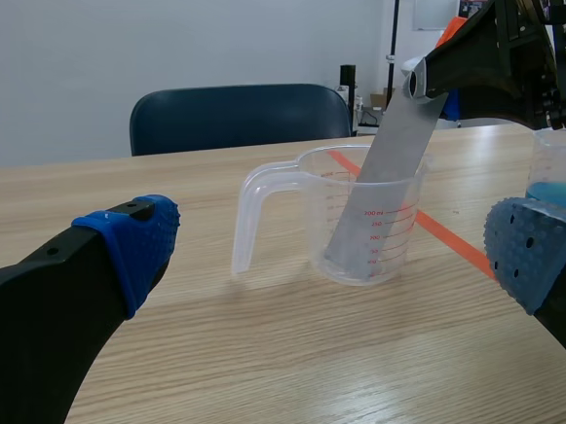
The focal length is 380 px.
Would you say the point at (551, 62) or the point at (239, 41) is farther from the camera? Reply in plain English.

The point at (239, 41), by depth.

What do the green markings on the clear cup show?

The markings are red, not green.

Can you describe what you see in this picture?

A flat grey blade held by a black robotic gripper is dipped into a clear plastic measuring cup on a wooden table, with a dark chair behind it and my blue-tipped fingers at the sides.

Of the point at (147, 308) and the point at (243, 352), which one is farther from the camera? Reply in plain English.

The point at (147, 308) is the farther one.

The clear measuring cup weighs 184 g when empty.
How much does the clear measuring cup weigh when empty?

The empty measuring cup weighs 184 g.

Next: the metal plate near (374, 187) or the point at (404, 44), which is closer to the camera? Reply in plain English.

It looks like the metal plate near (374, 187) is nearer.

